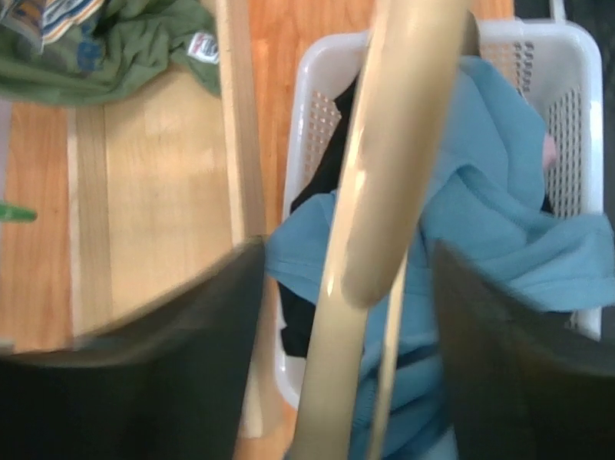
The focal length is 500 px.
the blue garment near (543,255) or the white basket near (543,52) closer to fingers
Answer in a sentence.
That would be the blue garment.
